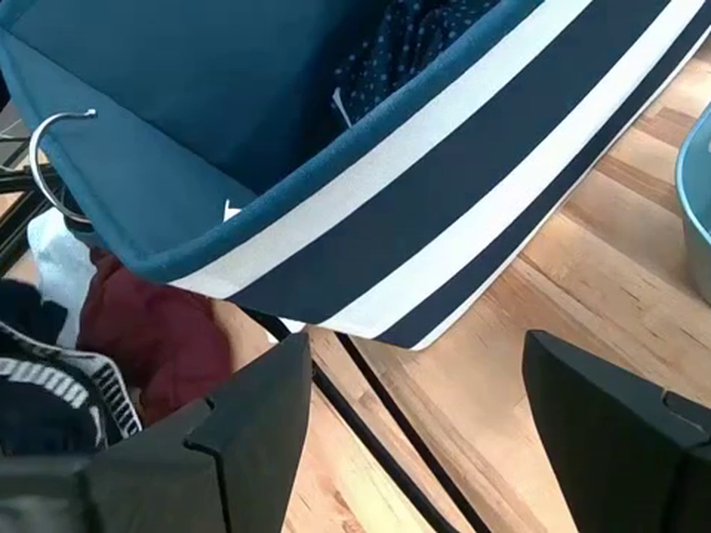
Q: Depth estimate for the blue bin seen at (385, 176), please.
A: 15.7 centimeters
Q: Now determine: the spot at pixel (117, 425) or the spot at pixel (582, 193), which is farther from the camera?
A: the spot at pixel (117, 425)
Q: What's the distance to the spot at pixel (496, 351) from the camera position?
A: 34.1 centimeters
Q: Camera-to-spot at pixel (516, 324) range?
A: 34.2 centimeters
Q: The spot at pixel (587, 80) or the spot at pixel (92, 304), farther from camera?
A: the spot at pixel (92, 304)
Q: Between the spot at pixel (587, 80) and the blue bin seen at (385, 176), what's the distance?
A: 11.5 centimeters
